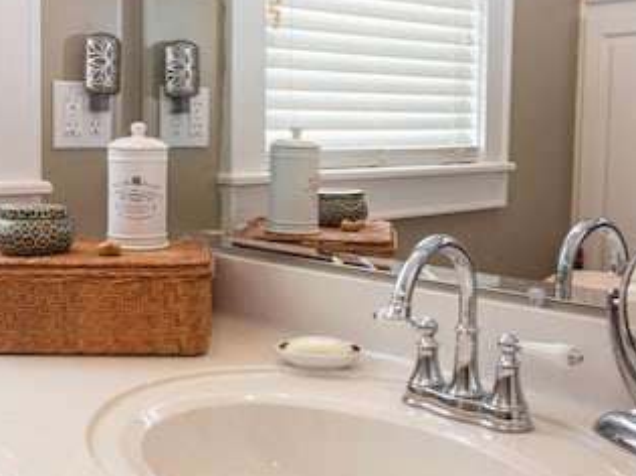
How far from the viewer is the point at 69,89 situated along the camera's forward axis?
1.40 m

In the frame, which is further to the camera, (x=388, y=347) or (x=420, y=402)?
(x=388, y=347)

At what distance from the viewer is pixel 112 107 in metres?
1.47

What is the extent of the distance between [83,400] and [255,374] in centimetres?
22

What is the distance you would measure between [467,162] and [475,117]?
0.06 meters

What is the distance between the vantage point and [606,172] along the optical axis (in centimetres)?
93

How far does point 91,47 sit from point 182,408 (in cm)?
72

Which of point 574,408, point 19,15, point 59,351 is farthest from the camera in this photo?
point 19,15

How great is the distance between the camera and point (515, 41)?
1025 mm

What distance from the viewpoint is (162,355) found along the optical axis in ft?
3.67

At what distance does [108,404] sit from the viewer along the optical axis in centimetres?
91

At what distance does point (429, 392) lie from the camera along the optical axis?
3.02 feet

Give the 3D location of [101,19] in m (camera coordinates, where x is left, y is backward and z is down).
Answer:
(0.37, -1.44, -0.38)

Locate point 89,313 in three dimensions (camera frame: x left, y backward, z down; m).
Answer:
(0.30, -1.11, 0.10)

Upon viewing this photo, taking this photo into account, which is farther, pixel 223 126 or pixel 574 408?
pixel 223 126

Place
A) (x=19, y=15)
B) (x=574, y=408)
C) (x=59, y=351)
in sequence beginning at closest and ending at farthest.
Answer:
(x=574, y=408), (x=59, y=351), (x=19, y=15)

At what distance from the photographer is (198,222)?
147 centimetres

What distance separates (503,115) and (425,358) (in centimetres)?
31

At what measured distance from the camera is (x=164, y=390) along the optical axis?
3.20 feet

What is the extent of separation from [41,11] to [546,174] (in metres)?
0.84

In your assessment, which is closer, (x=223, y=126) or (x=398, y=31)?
(x=398, y=31)

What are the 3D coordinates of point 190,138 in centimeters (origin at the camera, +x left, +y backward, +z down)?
(22, -148, -17)

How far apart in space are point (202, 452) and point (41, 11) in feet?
2.64
